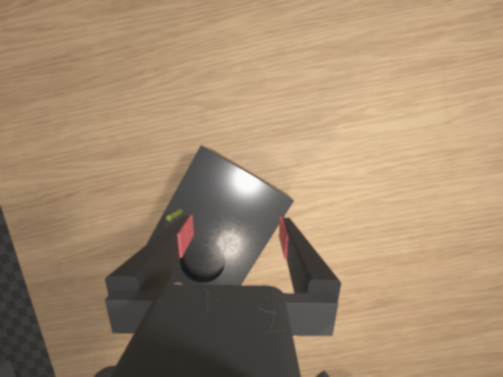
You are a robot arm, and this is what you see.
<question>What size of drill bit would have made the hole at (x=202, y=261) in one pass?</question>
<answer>5.0 centimeters</answer>
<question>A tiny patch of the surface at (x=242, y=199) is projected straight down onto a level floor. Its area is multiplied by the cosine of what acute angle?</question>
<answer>0 degrees</answer>
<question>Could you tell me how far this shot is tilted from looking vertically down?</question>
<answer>7 degrees</answer>
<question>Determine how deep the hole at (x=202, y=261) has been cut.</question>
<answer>1.3 centimeters</answer>
